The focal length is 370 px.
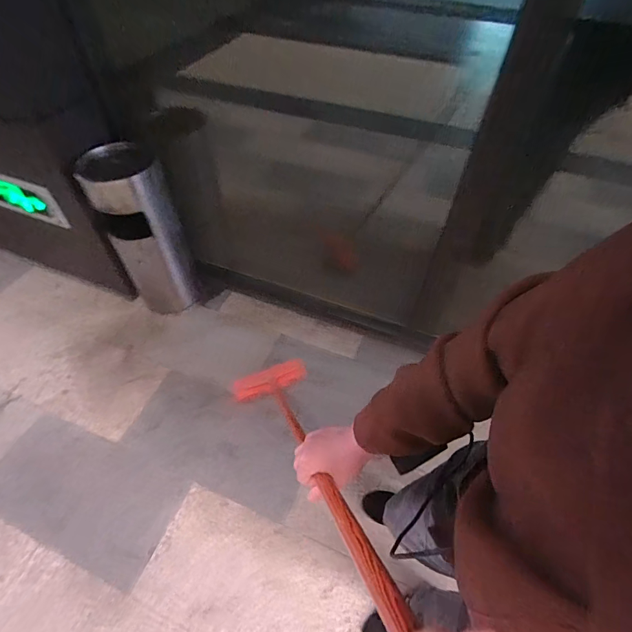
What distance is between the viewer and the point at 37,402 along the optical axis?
49.30 inches

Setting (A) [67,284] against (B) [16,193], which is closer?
(B) [16,193]

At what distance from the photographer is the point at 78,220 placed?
1267 mm

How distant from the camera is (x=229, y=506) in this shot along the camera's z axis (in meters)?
1.08

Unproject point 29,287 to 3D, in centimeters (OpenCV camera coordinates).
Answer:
(-118.5, -11.9, 153.6)

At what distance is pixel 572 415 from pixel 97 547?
1231mm

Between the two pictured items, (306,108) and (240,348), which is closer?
(240,348)

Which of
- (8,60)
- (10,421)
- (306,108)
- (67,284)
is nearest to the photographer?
(8,60)

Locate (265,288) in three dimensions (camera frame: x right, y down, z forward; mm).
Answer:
(-206, -111, 1506)

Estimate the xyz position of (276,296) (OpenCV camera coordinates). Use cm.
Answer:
(-15.9, -7.7, 150.7)

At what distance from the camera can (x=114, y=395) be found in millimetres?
1285

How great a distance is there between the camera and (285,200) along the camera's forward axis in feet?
6.03

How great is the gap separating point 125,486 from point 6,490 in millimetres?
305

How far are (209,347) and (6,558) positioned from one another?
77.0 centimetres

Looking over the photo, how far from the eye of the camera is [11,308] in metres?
1.47

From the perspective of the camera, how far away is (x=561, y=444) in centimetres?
19.0

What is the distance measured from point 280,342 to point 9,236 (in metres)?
1.17

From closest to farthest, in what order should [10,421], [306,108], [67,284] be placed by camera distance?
[10,421]
[67,284]
[306,108]

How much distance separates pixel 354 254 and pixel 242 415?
716mm

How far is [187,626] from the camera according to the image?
0.92 metres

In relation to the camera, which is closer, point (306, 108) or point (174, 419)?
point (174, 419)

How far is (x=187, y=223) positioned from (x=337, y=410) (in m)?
0.89

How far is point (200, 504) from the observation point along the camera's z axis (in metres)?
1.08
